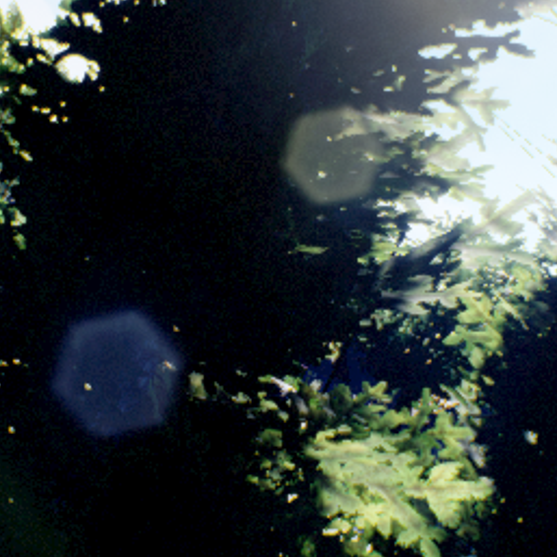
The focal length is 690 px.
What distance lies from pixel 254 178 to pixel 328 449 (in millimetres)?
1841

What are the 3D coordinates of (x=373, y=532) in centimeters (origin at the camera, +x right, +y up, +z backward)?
(97, -261, -735)

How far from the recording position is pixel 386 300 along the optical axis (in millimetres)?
5446

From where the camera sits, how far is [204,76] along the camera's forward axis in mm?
4446

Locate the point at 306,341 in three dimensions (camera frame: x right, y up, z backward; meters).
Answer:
(0.18, -0.41, -4.59)

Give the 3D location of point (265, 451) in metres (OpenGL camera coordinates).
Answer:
(-0.11, -1.24, -5.06)

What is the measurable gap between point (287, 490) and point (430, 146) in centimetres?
212

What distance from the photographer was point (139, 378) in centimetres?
519

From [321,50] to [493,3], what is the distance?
4.76 feet

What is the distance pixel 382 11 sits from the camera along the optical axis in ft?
16.3

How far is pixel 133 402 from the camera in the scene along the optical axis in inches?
205

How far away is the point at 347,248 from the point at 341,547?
2.24 m

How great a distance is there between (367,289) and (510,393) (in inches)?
138

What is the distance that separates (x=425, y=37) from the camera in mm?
4392

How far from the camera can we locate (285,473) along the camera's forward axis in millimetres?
4833

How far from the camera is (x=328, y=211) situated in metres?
3.83

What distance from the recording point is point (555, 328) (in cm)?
843
